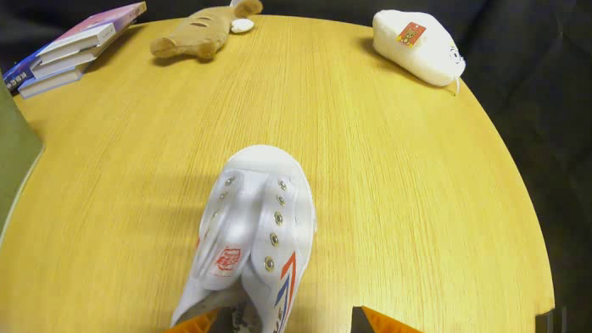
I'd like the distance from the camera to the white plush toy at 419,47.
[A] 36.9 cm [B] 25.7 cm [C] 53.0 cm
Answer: [A] 36.9 cm
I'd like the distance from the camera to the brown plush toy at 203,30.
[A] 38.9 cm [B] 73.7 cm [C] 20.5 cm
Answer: [A] 38.9 cm
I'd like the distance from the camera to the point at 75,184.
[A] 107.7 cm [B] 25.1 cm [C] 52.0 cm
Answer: [B] 25.1 cm
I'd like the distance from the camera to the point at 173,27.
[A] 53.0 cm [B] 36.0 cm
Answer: [A] 53.0 cm
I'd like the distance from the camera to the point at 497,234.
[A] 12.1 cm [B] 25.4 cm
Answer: [B] 25.4 cm
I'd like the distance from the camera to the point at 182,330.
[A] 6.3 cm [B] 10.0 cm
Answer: [B] 10.0 cm
